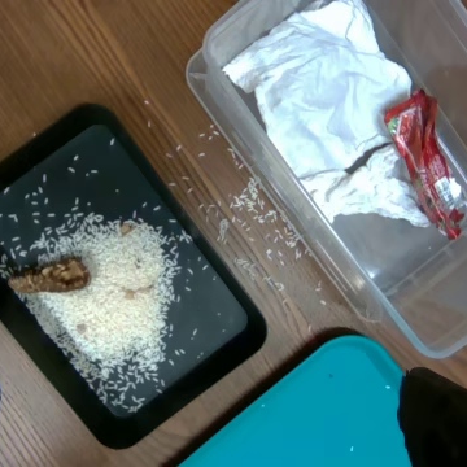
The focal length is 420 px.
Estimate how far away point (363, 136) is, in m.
0.401
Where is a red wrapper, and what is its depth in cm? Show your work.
Location: (411, 117)
Opposite edges: (408, 100), (438, 228)
Size in pixels = √((438 - 408)² + (228 - 100)²) = 131 px
Real size ≈ 12.1 cm
Depth = focal length × real size / size in pixels = 420 × 12.1 / 131 = 38.8 cm
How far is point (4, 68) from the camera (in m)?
0.387
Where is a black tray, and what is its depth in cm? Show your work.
Location: (218, 331)
Opposite edges: (10, 157), (191, 399)
Size in pixels = √((191 - 10)² + (399 - 157)²) = 302 px
Real size ≈ 28.8 cm
Depth = focal length × real size / size in pixels = 420 × 28.8 / 302 = 40.1 cm
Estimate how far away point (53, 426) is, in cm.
40.6
